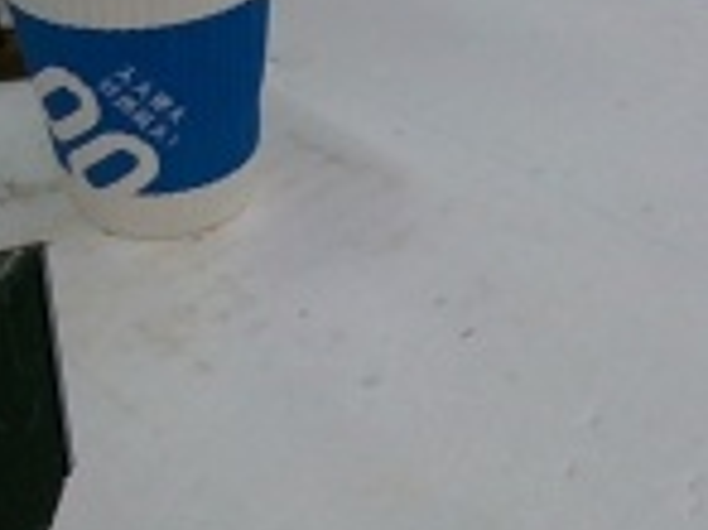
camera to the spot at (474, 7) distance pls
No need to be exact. approx. 0.45 metres
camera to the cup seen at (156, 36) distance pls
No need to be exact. approx. 0.27 metres
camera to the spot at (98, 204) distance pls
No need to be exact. approx. 0.31 metres
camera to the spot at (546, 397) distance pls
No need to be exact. approx. 0.26 metres
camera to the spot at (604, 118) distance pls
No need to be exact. approx. 0.38 metres
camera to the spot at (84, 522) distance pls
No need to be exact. approx. 0.22 metres
